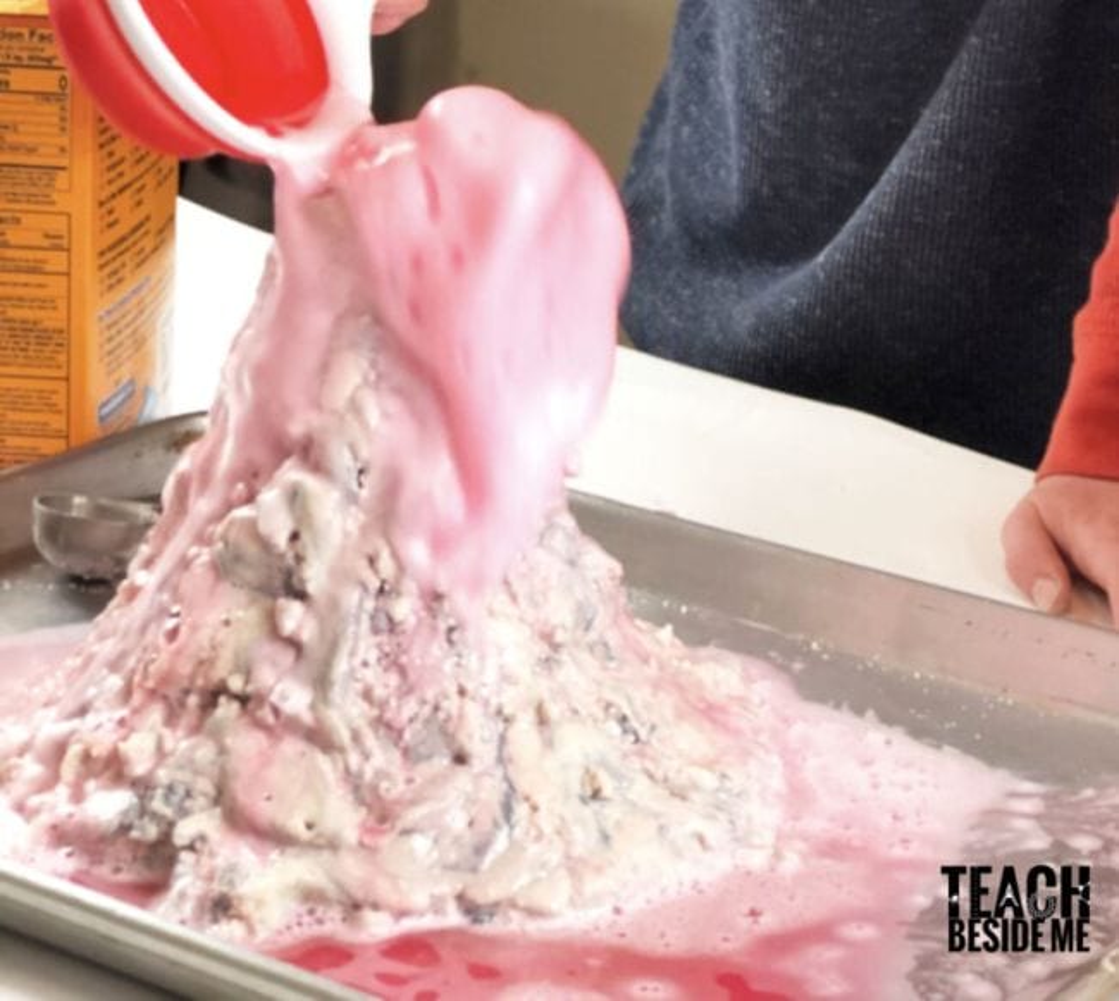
Q1. Say whether the metal spoon at [90, 533] sits closer to the lens than the surface at [536, 355] does.
A1. no

Q2. How far off is the surface at [470, 719] from whoever took this picture? [inches] Reply in plain English.
A2. 35.9 in.

Q3. How distant is the surface at [257, 795] from the metal spoon at [90, 533]? [inches] Reply in plain English.
A3. Roughly 8.7 in in a straight line.

Q4. what depth is the surface at [956, 748] at
[inches] Reply in plain English.
A4. Roughly 40.7 in.

Q5. Let me know the depth of the surface at [257, 795]. [inches] Reply in plain English.
A5. 35.0 in or so.

